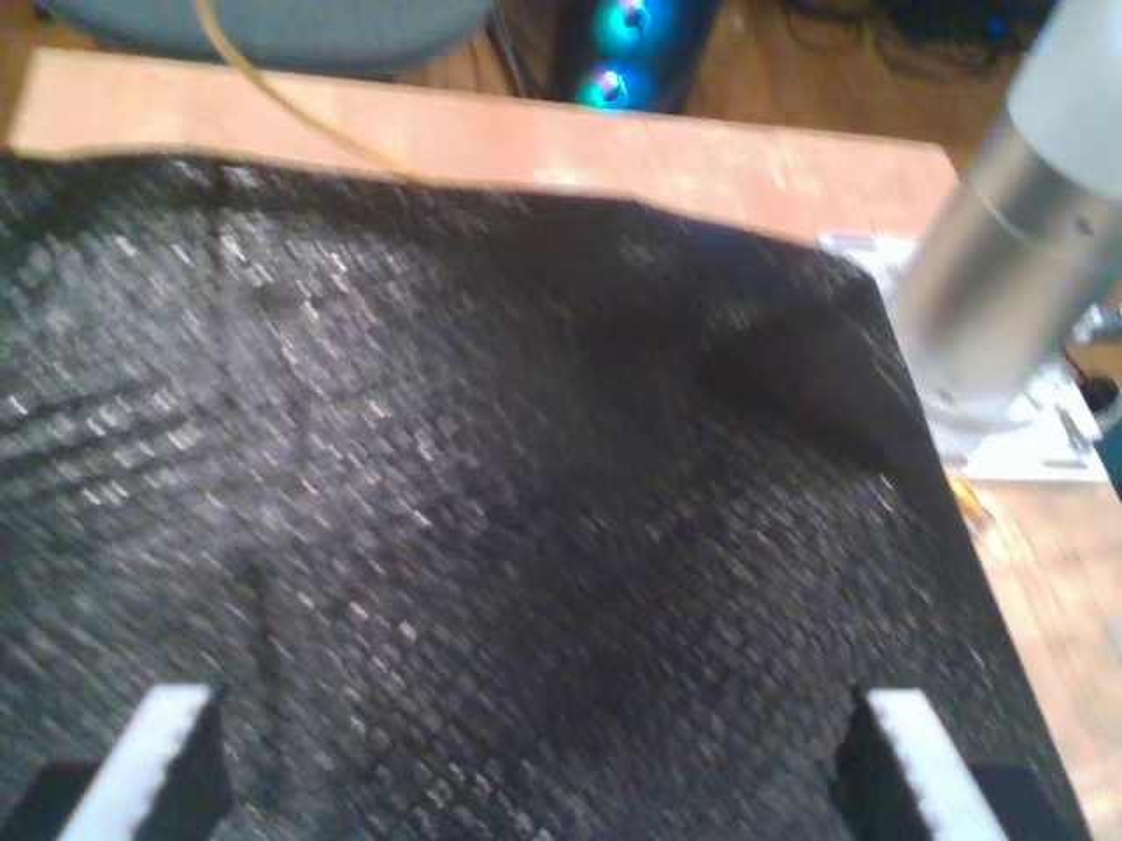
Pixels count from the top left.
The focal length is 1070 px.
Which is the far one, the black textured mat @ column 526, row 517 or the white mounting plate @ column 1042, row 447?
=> The white mounting plate
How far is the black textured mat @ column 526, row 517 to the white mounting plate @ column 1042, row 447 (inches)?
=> ~13.7 in
